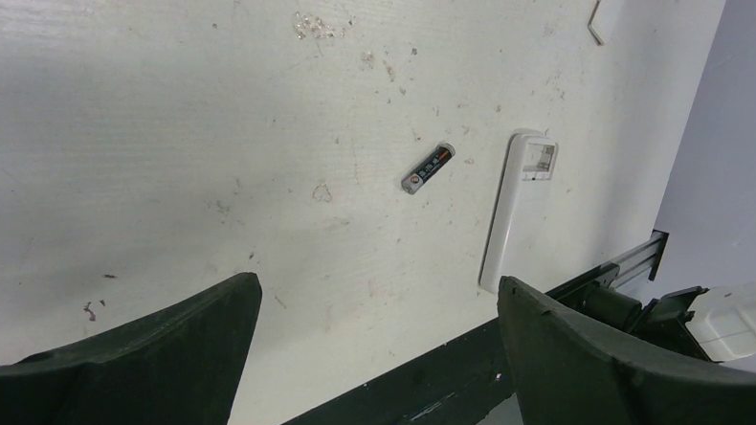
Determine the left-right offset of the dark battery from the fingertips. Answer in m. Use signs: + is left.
-0.04
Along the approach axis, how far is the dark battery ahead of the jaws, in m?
0.13
